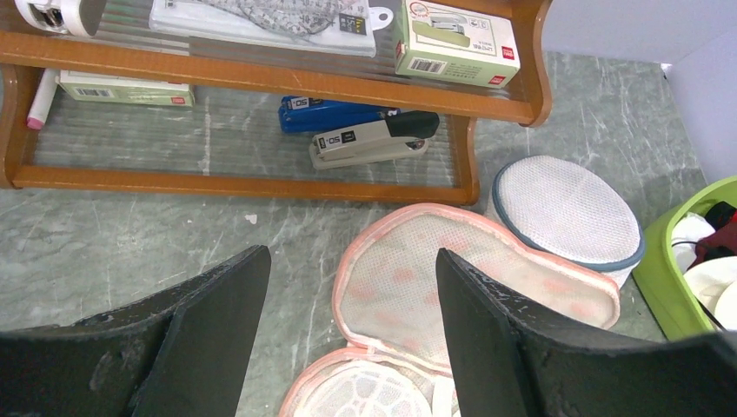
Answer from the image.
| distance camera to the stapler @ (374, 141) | 41.7cm |
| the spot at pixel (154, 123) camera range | 41.1cm |
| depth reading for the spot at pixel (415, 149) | 47.3cm |
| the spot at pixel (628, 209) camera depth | 40.8cm |
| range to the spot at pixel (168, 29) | 28.2cm |
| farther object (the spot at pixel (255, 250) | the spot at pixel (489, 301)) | the spot at pixel (255, 250) |
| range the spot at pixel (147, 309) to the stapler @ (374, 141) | 35.4cm |
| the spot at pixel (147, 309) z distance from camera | 8.2cm |
